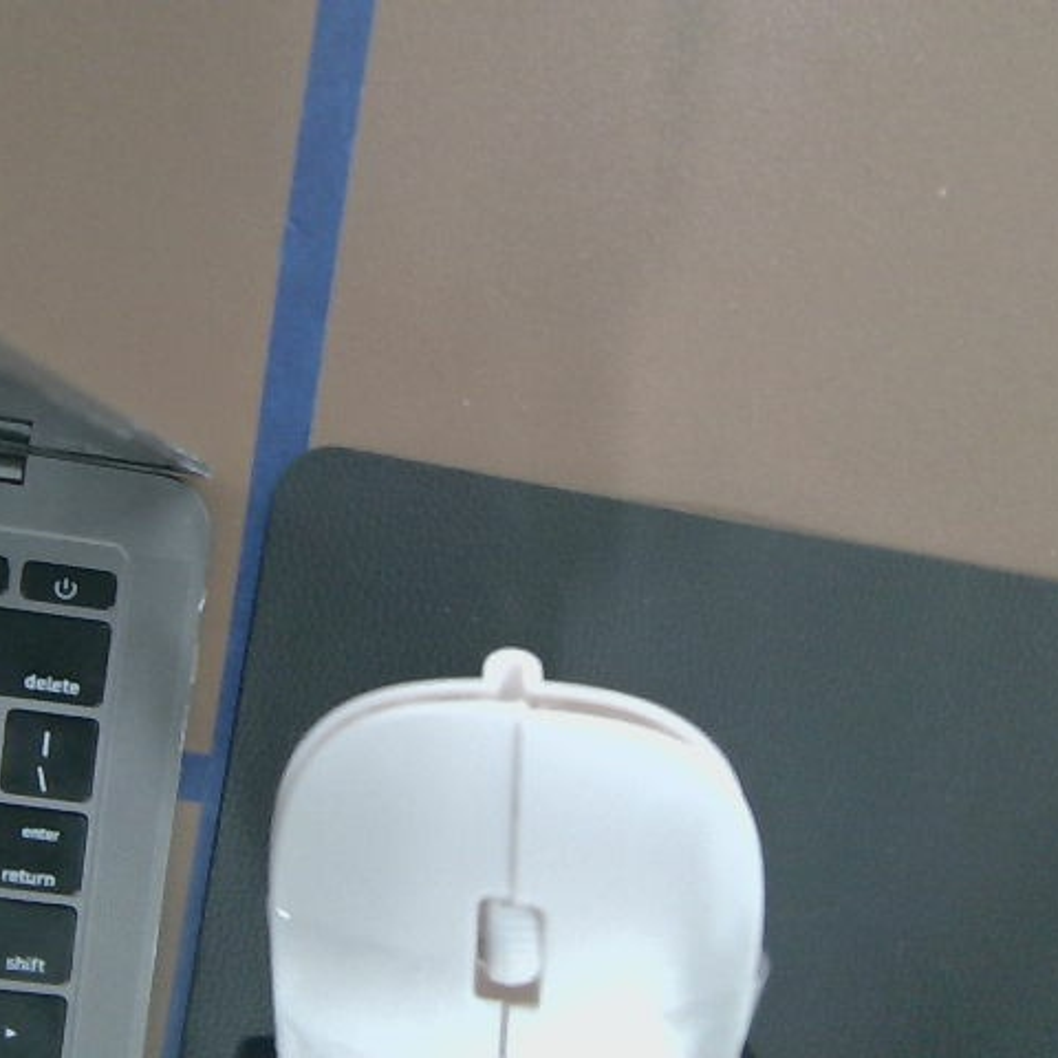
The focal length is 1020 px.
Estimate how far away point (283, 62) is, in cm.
17.6
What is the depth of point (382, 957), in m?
0.145
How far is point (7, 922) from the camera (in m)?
0.194
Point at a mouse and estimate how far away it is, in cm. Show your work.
Location: (516, 858)
Edge pixels: (270, 853), (761, 853)
Apparent span = 761 - 270 = 491 px
Real span ≈ 7.4 cm
Distance = focal length · real span / apparent span = 1020 · 7.4 / 491 = 15.4 cm
